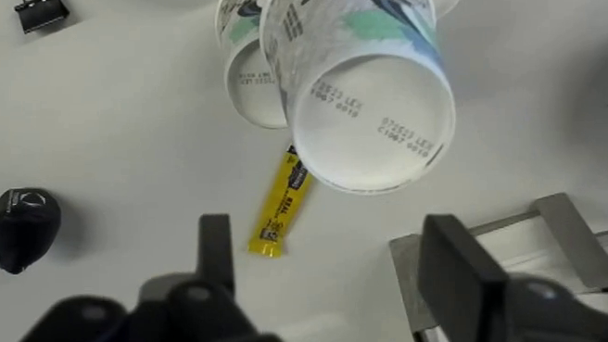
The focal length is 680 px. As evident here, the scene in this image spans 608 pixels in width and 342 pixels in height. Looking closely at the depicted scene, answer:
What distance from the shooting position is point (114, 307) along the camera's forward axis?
0.117 m

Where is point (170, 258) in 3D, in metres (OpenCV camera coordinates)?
(-0.117, 0.076, 0.585)

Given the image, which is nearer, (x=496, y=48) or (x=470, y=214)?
(x=496, y=48)

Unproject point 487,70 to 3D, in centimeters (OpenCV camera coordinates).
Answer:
(13.0, -7.2, 51.6)

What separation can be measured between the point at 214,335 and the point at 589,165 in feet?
1.653

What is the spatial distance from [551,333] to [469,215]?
475 mm

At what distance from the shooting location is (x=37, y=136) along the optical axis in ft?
1.711

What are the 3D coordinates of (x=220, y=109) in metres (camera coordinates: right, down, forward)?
(-0.065, -0.047, 0.518)

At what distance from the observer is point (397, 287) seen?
0.613 meters

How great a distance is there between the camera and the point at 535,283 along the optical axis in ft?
0.444

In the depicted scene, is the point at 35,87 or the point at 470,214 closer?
the point at 35,87

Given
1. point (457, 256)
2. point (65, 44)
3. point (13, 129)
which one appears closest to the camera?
point (457, 256)

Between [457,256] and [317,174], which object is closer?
[457,256]

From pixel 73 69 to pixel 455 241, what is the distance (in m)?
0.408

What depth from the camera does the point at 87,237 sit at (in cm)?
57.1

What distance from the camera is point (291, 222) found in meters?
0.574

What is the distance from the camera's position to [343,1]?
286 mm

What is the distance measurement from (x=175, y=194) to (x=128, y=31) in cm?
14.1

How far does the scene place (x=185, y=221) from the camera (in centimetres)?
56.7

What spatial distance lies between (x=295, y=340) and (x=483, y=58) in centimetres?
30.4

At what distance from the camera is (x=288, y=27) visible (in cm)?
31.7

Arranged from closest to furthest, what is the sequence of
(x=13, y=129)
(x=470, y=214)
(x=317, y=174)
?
(x=317, y=174)
(x=13, y=129)
(x=470, y=214)

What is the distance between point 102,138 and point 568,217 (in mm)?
362
